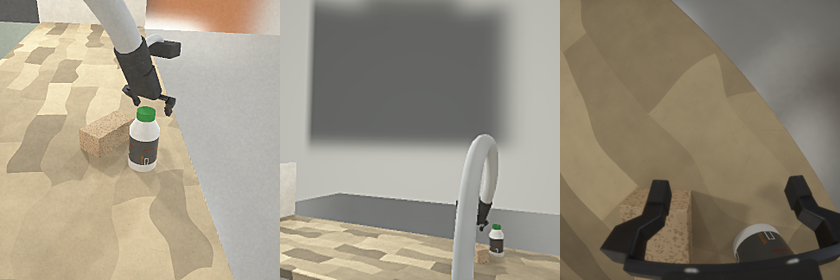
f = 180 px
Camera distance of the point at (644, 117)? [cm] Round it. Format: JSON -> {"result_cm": 15}
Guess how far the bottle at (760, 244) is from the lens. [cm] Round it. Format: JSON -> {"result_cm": 13}
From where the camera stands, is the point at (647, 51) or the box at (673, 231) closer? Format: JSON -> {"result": "box at (673, 231)"}
